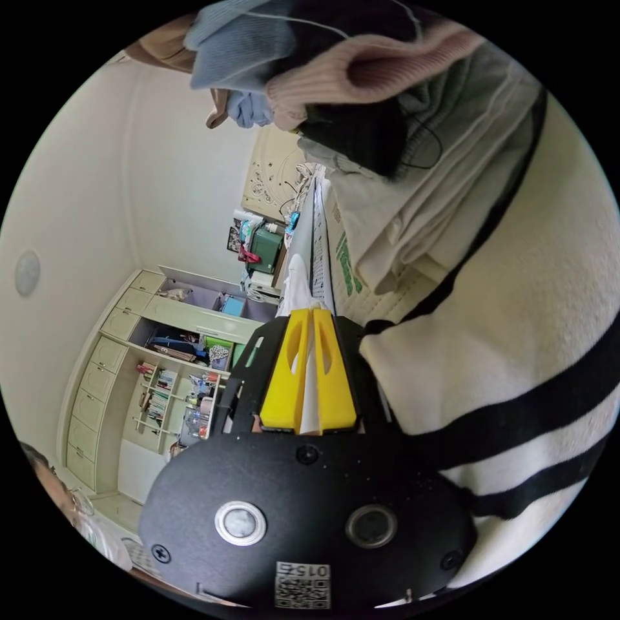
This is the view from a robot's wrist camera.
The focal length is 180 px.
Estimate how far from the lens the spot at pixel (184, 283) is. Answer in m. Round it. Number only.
3.1
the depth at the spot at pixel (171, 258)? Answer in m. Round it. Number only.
2.8
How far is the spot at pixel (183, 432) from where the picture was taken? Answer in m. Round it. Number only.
2.0
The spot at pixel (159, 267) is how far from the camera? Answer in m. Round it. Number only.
2.8
